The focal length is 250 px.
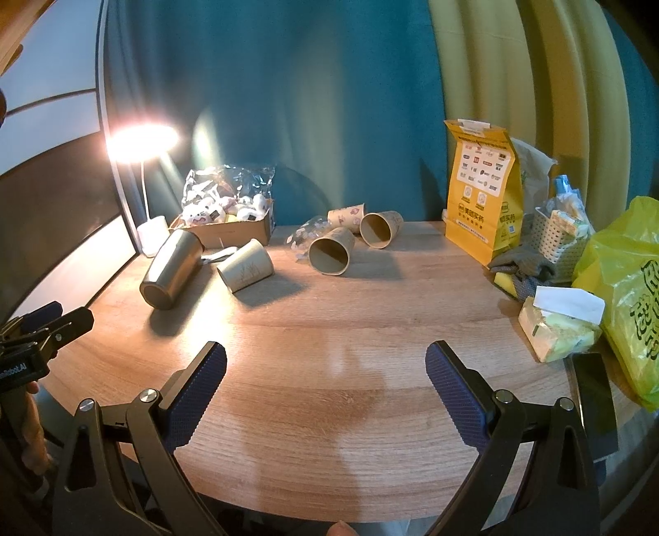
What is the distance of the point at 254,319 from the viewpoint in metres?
0.359

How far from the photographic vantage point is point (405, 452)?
188 millimetres

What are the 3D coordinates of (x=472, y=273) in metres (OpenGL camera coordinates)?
(0.260, -0.006, -0.402)

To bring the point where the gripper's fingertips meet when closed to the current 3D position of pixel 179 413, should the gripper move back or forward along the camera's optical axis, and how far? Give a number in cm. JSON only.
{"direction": "back", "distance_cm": 6.5}

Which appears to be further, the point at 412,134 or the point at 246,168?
the point at 246,168

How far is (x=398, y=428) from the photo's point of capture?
211 millimetres

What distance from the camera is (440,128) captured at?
1.583 ft

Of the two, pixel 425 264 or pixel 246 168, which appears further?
pixel 246 168

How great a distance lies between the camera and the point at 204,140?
505 millimetres

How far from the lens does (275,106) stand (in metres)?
0.469

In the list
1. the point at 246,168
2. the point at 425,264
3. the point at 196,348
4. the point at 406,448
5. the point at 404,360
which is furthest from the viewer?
the point at 246,168

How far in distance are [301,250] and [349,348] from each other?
23.7cm

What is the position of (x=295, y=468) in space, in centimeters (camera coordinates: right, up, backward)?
(-2.9, -18.6, -18.4)

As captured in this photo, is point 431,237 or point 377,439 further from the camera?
point 431,237

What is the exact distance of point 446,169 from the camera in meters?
0.546

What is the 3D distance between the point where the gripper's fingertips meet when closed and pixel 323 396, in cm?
15.8

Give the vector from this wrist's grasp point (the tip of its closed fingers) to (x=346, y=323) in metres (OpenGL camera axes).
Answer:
(0.026, -0.036, -0.214)

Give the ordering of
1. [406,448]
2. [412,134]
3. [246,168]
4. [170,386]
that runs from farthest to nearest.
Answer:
[246,168], [412,134], [406,448], [170,386]

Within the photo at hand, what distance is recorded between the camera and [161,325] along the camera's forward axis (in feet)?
1.151

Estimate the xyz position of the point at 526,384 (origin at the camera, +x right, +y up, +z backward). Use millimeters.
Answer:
(241, -138, -212)

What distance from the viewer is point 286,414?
235 millimetres

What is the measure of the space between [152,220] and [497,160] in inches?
31.76

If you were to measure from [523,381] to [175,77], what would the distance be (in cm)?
86.1

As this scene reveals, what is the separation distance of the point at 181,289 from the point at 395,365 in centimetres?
37.5

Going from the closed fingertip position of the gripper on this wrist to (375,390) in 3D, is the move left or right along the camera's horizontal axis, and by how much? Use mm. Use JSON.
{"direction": "right", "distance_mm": 52}

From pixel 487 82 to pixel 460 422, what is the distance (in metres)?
0.639

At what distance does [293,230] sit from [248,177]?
0.173 metres
